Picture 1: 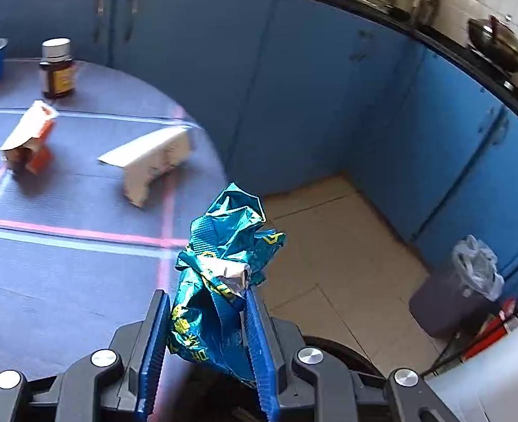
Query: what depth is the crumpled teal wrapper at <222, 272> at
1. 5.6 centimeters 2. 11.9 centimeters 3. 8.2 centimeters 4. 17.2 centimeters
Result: 2
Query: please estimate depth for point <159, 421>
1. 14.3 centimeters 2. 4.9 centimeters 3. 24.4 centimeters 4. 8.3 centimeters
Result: 1
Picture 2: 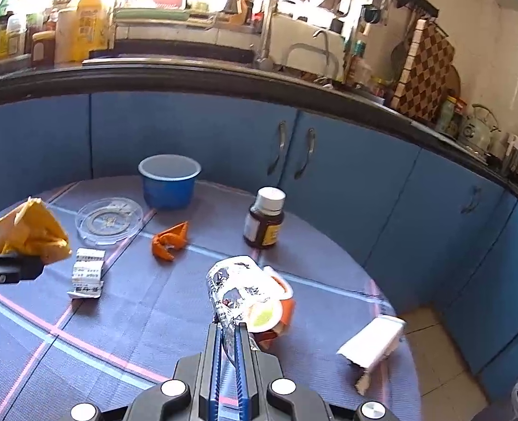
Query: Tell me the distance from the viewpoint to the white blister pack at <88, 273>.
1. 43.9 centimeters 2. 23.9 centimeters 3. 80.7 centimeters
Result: 2
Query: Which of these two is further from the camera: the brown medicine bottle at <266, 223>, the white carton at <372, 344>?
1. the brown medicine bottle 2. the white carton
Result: 1
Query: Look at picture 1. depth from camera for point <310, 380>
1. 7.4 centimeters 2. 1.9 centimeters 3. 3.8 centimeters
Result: 1
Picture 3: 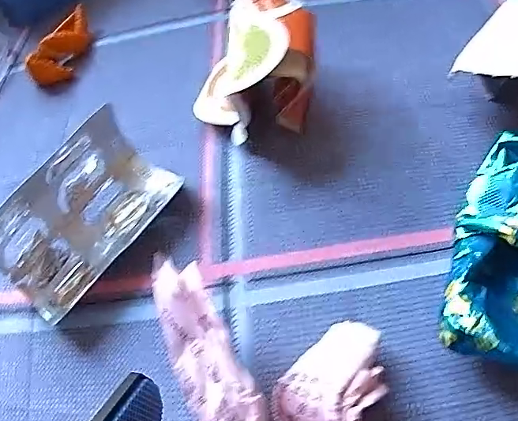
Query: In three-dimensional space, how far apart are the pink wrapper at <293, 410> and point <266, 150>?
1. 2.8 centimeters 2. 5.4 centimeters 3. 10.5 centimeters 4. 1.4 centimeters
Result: 3
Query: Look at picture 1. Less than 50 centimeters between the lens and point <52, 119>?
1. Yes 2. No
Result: 1
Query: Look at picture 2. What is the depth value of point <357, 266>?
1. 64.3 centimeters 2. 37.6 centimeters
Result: 2
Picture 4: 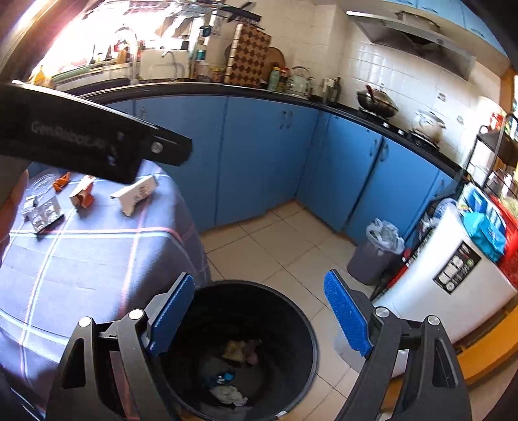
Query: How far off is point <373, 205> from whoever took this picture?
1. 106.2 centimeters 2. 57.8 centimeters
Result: 1
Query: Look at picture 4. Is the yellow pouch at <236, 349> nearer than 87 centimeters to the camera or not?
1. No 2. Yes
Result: 2
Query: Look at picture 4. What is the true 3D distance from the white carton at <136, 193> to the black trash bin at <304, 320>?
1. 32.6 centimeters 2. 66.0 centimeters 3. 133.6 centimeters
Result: 1
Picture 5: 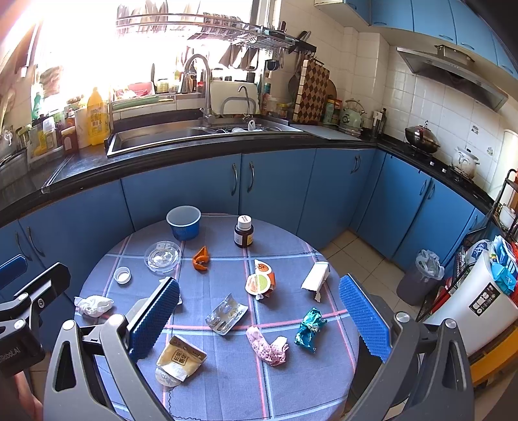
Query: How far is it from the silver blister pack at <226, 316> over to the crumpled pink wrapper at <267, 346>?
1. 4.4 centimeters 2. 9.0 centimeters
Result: 2
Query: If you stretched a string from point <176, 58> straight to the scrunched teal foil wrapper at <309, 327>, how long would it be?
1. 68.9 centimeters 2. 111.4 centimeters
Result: 2
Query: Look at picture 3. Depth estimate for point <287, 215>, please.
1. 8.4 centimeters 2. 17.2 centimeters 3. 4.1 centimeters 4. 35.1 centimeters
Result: 2
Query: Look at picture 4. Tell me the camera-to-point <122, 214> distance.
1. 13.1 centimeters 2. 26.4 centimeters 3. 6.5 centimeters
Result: 2
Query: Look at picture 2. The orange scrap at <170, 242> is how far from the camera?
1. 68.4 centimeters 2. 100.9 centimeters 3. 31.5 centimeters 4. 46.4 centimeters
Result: 3
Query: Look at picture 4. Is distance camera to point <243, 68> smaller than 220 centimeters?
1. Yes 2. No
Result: 1
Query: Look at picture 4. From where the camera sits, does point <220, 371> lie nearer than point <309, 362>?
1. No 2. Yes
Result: 1
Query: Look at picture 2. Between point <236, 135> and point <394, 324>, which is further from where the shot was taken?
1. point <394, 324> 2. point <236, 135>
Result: 2
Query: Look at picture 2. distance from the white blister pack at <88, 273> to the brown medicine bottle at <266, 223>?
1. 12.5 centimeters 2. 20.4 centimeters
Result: 2
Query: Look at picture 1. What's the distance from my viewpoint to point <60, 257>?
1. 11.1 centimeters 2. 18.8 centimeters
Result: 2
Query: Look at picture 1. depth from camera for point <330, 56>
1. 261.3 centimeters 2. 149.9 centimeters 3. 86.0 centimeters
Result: 3
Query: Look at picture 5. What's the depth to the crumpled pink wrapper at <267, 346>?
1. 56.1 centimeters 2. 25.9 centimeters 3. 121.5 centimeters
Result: 2
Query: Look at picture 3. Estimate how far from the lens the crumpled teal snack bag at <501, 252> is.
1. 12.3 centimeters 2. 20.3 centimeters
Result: 1
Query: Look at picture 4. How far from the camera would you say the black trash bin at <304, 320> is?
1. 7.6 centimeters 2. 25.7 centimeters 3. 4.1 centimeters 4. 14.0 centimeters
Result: 2
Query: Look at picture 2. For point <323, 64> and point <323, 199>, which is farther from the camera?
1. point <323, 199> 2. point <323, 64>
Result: 2
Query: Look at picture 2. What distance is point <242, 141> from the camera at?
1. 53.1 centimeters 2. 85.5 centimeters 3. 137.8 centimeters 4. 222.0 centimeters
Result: 1
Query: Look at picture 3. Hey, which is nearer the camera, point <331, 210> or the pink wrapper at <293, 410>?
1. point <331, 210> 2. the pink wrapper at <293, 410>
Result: 2
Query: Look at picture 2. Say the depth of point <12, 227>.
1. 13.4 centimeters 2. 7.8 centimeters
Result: 1
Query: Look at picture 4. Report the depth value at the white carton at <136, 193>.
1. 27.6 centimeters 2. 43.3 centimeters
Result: 1
